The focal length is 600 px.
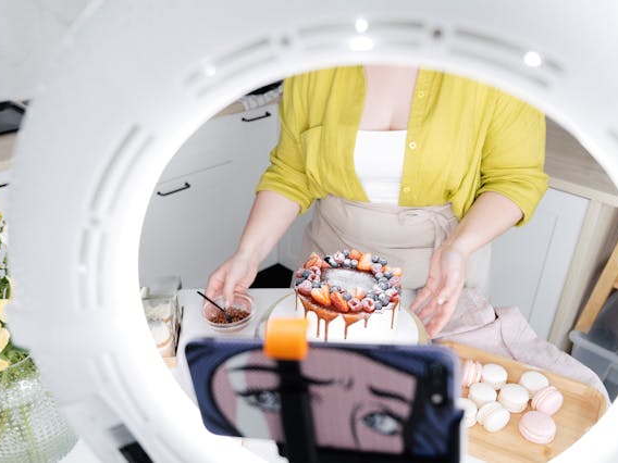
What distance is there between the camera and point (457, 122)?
3.89 feet

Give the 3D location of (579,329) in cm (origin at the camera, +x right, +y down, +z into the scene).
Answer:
(90, 33, 200)

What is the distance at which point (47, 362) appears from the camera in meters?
0.39

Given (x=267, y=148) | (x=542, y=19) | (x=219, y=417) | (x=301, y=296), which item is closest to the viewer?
(x=542, y=19)

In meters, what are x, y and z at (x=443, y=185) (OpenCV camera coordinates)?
(0.28, -0.10, 1.25)

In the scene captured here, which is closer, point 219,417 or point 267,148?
point 219,417

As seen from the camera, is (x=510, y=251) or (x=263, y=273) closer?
(x=510, y=251)

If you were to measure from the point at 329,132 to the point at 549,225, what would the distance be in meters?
0.98

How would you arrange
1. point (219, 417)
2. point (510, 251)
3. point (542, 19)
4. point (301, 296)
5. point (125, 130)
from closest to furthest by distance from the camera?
point (542, 19), point (125, 130), point (219, 417), point (301, 296), point (510, 251)

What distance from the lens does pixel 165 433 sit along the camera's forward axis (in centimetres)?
42

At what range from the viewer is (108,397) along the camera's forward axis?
1.33 ft

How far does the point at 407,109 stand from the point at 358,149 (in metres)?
0.13

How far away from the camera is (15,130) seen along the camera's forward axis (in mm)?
1921

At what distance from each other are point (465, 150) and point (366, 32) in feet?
3.15

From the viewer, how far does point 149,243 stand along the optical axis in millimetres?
2251

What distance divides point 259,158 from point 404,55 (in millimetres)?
2144

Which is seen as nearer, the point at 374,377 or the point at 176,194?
the point at 374,377

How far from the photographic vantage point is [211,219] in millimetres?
2425

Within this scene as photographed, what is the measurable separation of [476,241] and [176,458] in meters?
0.77

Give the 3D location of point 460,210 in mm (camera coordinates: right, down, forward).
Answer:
(325, -45, 1289)

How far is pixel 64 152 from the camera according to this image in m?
0.32

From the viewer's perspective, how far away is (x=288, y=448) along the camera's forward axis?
1.34 feet

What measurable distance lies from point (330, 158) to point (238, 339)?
0.92m
